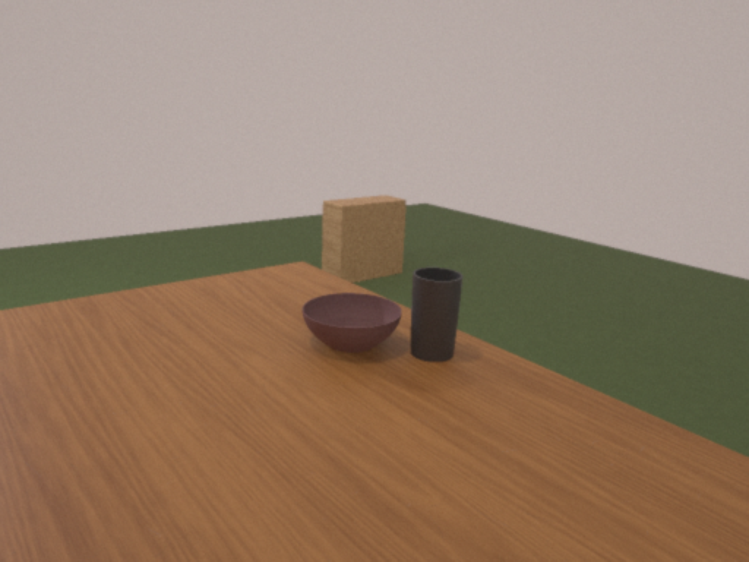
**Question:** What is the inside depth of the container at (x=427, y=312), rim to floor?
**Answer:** 4 inches

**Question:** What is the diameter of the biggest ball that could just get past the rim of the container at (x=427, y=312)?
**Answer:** 2 inches

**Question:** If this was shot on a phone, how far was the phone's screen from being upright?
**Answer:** 18°

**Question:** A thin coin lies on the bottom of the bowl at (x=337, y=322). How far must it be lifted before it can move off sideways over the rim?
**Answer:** 2 inches

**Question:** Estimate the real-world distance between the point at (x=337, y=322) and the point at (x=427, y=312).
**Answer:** 6 inches

